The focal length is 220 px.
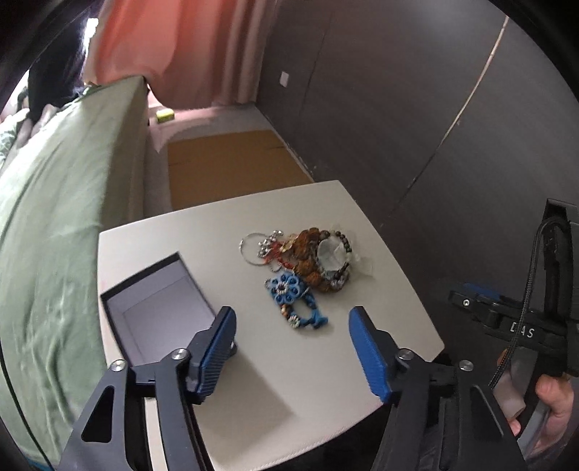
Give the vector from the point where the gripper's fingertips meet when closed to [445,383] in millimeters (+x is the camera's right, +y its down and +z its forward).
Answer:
(57, 14, -74)

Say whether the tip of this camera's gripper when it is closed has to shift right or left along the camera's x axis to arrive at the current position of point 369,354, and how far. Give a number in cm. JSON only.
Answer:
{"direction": "right", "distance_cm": 3.3}

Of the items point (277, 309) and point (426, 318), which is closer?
point (277, 309)

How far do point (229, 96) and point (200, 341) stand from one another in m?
1.688

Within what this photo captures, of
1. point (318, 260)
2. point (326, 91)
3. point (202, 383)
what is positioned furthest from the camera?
point (326, 91)

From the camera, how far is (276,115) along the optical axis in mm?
1231

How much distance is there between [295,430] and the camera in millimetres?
184

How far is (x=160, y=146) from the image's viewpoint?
1.024 m

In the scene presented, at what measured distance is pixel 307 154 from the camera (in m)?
1.074

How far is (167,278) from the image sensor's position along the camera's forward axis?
22.3cm

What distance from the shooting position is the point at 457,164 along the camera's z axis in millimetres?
445

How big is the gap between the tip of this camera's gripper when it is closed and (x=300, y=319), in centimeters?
12.8

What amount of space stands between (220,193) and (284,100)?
0.716 meters

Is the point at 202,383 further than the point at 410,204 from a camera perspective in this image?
No

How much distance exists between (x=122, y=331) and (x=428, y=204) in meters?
0.746

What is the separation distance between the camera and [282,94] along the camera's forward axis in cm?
110.0

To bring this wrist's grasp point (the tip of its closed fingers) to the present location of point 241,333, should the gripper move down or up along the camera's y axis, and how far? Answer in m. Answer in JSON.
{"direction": "down", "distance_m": 0.057}

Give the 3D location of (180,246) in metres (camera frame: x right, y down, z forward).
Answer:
(-0.149, -0.006, 0.273)

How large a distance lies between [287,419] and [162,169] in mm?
1139

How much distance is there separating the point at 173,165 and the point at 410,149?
1.044 meters

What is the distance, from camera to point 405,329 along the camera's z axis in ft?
0.906

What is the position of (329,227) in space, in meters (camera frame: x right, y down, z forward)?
(0.060, -0.038, 0.346)

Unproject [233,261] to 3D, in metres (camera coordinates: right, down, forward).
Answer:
(-0.075, 0.012, 0.282)

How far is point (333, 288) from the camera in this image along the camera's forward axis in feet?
0.896

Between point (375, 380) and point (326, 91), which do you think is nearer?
point (375, 380)

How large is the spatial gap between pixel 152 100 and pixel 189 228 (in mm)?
1505

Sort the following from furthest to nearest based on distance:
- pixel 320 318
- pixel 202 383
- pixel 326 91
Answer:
pixel 326 91 > pixel 320 318 > pixel 202 383
